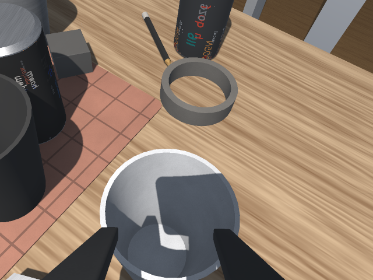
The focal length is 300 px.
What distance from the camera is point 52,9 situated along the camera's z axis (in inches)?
17.16

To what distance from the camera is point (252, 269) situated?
9.3 cm

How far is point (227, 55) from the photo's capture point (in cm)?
43.4

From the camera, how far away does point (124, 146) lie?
0.32 metres

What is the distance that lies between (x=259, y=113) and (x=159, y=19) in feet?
0.72

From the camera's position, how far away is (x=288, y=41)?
47.7 centimetres

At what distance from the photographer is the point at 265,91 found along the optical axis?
0.40 m

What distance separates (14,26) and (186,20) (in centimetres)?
21.0

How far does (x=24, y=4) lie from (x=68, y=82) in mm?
94

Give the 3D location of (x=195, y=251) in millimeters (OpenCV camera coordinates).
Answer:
(7, 89, 238)

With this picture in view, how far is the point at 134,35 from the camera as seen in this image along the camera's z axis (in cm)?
42.9

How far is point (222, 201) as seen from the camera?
195 mm

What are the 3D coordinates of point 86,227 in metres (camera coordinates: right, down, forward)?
(-0.091, 0.080, 0.264)

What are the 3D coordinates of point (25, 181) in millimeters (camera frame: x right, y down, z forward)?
(-123, 32, 218)

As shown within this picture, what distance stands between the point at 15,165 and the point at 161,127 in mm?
175

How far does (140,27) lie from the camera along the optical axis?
1.451ft
